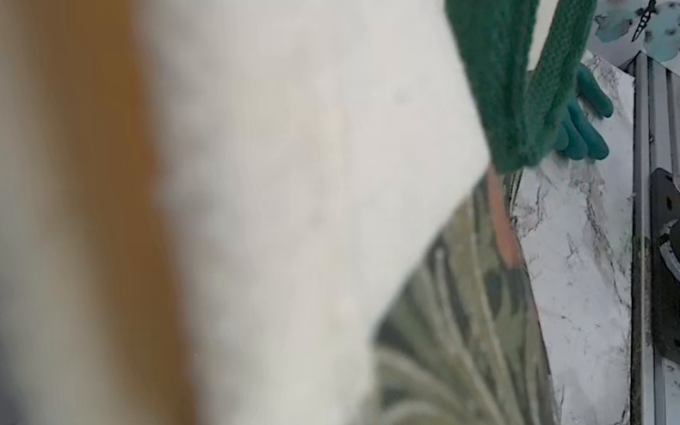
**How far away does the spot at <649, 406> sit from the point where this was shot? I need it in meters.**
0.389 m or so.

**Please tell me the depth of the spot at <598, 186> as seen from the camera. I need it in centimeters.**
I'd say 50.4 cm.

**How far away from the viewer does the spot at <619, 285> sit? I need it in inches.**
It's about 17.6 in away.

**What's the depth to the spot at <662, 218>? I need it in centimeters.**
48.7 cm or so.

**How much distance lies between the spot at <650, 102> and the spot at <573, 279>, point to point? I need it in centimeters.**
My estimate is 29.7 cm.

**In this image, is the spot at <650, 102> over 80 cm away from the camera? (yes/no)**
no

